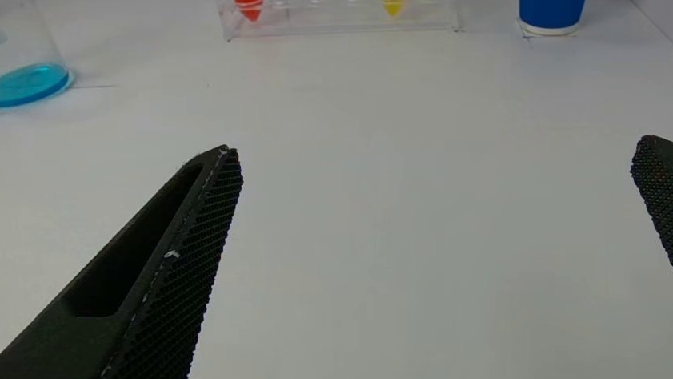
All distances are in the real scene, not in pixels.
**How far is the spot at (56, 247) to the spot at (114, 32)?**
The Euclidean distance from the spot at (56, 247) to the spot at (114, 32) measures 33.6 centimeters.

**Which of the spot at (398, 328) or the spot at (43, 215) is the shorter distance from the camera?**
Comparing the spot at (398, 328) and the spot at (43, 215), the smaller distance from the camera belongs to the spot at (398, 328).

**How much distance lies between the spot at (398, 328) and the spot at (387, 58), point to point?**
The vector from the spot at (398, 328) to the spot at (387, 58) has a length of 29.4 centimeters.

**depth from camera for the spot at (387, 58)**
The picture puts the spot at (387, 58) at a depth of 47.6 centimeters.

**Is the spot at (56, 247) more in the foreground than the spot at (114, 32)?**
Yes

